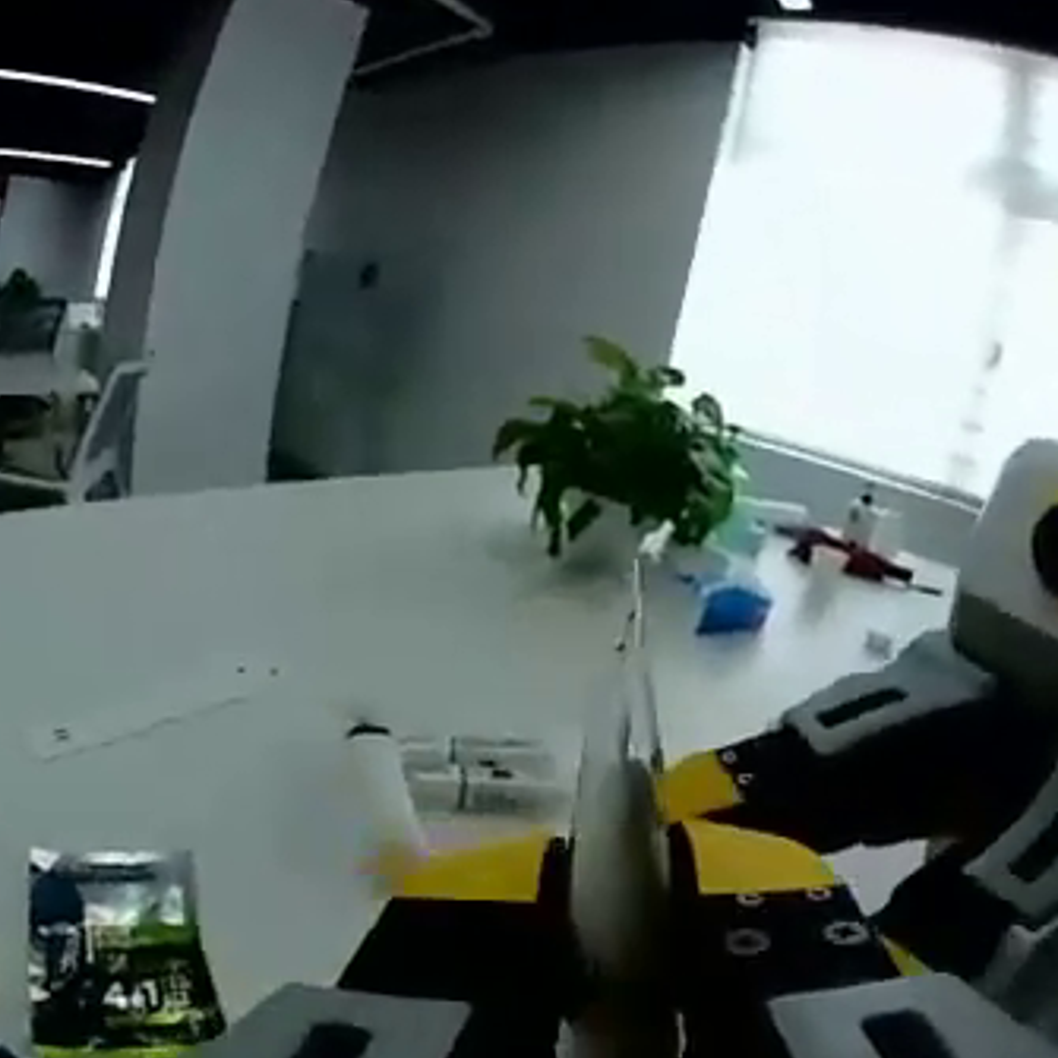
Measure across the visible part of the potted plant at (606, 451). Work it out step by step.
True size ≈ 34.7 cm
Opposite edges: (549, 395), (701, 542)
Size in the image = sqrt((701 - 549)^2 + (542 - 395)^2) = 211 px
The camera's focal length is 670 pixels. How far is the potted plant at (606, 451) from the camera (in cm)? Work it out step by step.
Distance = focal length * true size / size in the image = 670 * 34.7 / 211 = 110.2 cm
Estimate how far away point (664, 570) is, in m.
1.144
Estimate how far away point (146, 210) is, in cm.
214.3
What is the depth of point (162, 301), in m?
2.193
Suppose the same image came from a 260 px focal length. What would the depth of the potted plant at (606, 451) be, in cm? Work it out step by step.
Distance = focal length * true size / size in the image = 260 * 34.7 / 211 = 42.8 cm
